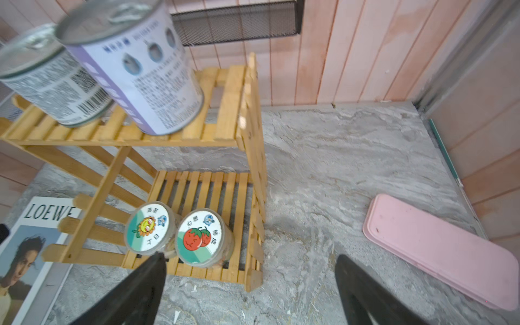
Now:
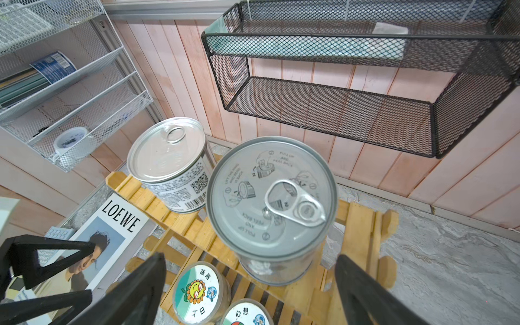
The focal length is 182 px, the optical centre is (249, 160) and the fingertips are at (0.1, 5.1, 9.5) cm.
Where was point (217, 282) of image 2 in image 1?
[165, 211]
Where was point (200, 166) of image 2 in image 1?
[74, 57]
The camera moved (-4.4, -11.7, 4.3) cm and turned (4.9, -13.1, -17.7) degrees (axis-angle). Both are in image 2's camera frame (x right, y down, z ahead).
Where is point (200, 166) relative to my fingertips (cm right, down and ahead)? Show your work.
In image 1: (74, 57)
Lens distortion: small
Without the rotation = (74, 57) rotated by (-4.9, 13.1, 17.7) degrees = (174, 56)
Shift in y = 56 - 166 = -110 px
Pixels from centre = 56 - 160 = -104 px
Depth = (focal length * move down - pixels from centre * move ahead) / shift = (182 * (-11.7) - (-104) * 4.3) / (-110) = (-2129.4 - (-447.2)) / (-110) = -1682.2 / (-110) = 15.3 cm
Right of the camera = (x - centre x) * depth / focal length = (200 - 249) * 15.3 / 182 = -4.1 cm
Down from the camera = (y - centre y) * depth / focal length = (166 - 160) * 15.3 / 182 = 0.5 cm
Offset = (right, down, depth) - fingertips = (-4.1, 0.5, 15.3) - (0.1, 5.1, 9.5) = (-4.2, -4.6, 5.8) cm
If I closed now, would that point be between the fingertips? no
